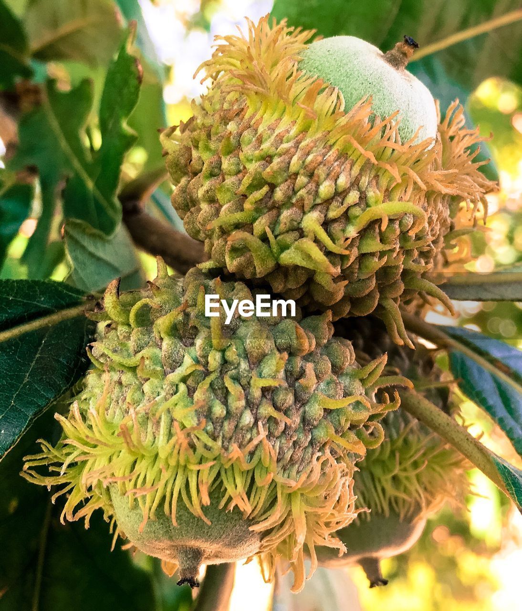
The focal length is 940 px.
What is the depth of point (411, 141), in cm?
11.1
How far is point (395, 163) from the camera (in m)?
0.110
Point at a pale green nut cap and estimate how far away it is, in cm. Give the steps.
Location: (375, 81)
Edges: (312, 43), (437, 121)
Span in pixels = √((437 − 312)² + (121 − 43)²) = 147 px
Actual span ≈ 1.8 cm
Depth = focal length × actual span ÷ span in pixels = 940 × 1.8 ÷ 147 = 11.5 cm
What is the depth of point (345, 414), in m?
0.113
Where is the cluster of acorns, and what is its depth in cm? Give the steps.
Location: (277, 381)
Edges: (196, 582), (362, 43)
Span in pixels = √((362 − 196)² + (582 − 43)²) = 564 px
Actual span ≈ 6.8 cm
Depth = focal length × actual span ÷ span in pixels = 940 × 6.8 ÷ 564 = 11.3 cm
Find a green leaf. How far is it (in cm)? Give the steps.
Location: (73, 156)
Edges: (36, 277), (132, 35)
Span in pixels = √((132 − 36)² + (277 − 35)²) = 260 px
Actual span ≈ 4.8 cm
Depth = focal length × actual span ÷ span in pixels = 940 × 4.8 ÷ 260 = 17.4 cm
